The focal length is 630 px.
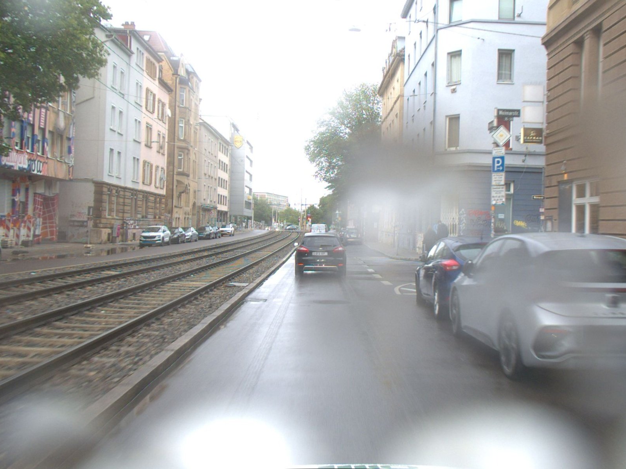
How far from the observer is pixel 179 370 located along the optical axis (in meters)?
7.27

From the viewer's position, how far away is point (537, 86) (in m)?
17.1

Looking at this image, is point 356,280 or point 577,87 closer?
point 577,87

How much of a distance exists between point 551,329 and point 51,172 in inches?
1608

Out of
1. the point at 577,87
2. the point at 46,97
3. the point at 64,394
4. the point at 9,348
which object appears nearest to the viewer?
the point at 64,394

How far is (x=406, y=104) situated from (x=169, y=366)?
4264cm

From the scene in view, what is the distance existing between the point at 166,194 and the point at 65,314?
58.5 m

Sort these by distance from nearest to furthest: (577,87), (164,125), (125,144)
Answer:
(577,87)
(125,144)
(164,125)

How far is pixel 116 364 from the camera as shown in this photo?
7.32 metres

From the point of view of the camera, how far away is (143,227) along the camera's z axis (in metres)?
59.3

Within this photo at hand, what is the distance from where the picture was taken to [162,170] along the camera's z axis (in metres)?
65.9

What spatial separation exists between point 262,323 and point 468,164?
80.0ft

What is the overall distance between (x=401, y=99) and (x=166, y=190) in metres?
31.5

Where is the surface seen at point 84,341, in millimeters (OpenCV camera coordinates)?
(-3168, 1417, 8888)

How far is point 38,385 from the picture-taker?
6093 millimetres

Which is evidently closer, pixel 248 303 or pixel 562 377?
pixel 562 377

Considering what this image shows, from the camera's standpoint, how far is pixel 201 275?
21.8 meters

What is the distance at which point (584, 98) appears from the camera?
49.5 feet

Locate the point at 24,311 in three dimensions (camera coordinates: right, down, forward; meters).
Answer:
(-5.19, 1.32, 11.55)

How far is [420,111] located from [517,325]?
3490 centimetres

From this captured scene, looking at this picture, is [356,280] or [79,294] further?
[356,280]

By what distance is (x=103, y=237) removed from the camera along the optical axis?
48.5 metres

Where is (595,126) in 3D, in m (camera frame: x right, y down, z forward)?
(6.46, -2.37, 14.20)
